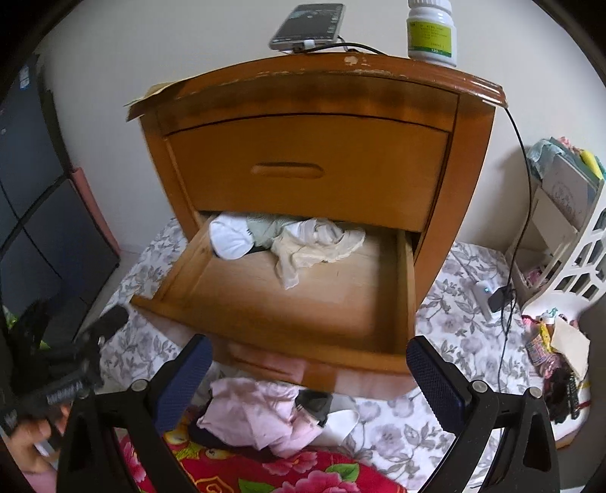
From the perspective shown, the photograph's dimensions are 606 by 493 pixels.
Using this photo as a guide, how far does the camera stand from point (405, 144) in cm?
21.6

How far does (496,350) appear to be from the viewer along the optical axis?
0.408m

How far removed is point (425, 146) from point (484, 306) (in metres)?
0.489

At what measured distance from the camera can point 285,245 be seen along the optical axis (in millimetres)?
376

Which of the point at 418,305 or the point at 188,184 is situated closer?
the point at 188,184

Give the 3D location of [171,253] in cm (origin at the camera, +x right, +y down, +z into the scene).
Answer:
(-47.4, -4.8, 71.2)

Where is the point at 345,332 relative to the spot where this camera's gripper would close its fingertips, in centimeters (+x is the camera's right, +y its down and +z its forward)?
(5.4, 5.7, 19.3)

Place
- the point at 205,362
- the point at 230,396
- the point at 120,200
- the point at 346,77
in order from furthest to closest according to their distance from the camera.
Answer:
the point at 120,200
the point at 230,396
the point at 346,77
the point at 205,362

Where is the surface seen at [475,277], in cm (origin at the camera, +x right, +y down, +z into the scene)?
(49.8, 3.1, 55.5)

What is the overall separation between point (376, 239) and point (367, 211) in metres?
0.149

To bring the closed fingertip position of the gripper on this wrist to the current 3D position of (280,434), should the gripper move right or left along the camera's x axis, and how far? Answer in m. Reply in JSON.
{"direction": "left", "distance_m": 0.035}

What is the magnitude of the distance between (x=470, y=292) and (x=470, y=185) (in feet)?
1.437

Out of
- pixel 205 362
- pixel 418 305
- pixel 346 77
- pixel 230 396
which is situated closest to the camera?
pixel 205 362

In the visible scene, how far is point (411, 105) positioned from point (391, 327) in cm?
29.1

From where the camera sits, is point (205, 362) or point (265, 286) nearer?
point (205, 362)

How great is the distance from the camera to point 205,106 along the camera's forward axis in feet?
0.726

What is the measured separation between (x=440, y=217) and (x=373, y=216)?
9.3cm

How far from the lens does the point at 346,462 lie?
0.789 feet

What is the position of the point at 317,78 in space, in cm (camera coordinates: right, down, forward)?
(1.1, -19.4, 18.1)

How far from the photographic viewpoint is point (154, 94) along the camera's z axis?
18.8 cm

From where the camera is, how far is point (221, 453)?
226mm

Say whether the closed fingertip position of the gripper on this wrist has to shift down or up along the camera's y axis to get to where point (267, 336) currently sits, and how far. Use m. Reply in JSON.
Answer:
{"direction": "down", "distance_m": 0.031}

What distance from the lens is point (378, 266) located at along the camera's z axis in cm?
39.6

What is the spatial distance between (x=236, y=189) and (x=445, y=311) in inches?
21.14

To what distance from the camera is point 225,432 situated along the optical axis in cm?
25.3

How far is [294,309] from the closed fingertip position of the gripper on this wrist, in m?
0.227

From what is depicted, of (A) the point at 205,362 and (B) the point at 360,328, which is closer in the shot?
(A) the point at 205,362
